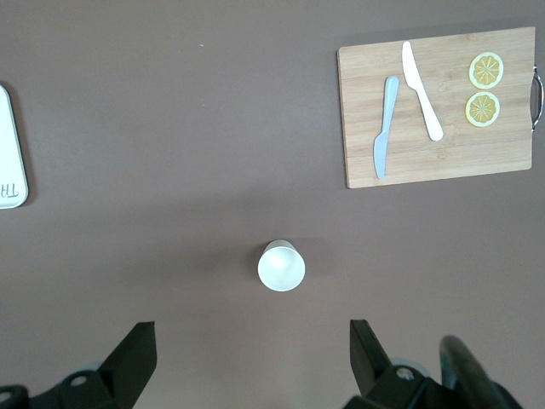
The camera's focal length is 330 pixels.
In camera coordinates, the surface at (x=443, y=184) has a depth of 602 mm.
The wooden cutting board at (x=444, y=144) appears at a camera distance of 579 mm.
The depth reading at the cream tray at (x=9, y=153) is 571 mm.
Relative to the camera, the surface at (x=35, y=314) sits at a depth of 627 mm.
